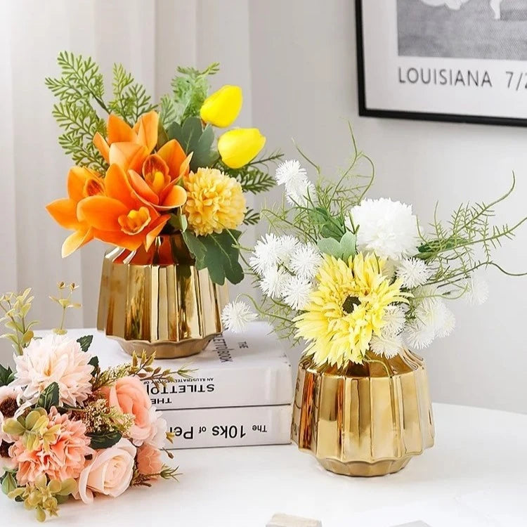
Find the distance between the artificial flower bouquet near (155, 164) and the camera. Roughly is fine. 1.4 metres
Depth estimate for the white book near (216, 370), please. Roughly is fine. 1.4 metres
the pale pink carnation near (56, 454) vs the point at (511, 362), which is further away the point at (511, 362)
What distance is the gold ceramic vase near (364, 414) from the camera at? Roughly is fine. 1.3 metres
Guess how far the point at (465, 377) is from the lens. Roughly is fine. 1.9 metres
Compute the depth of the yellow gerbera flower near (346, 308) in camera coordinates. Roughly is fine. 1.3 metres
How far does the point at (187, 212) lie from the point of view of this shot? Roughly is fine. 1.4 metres
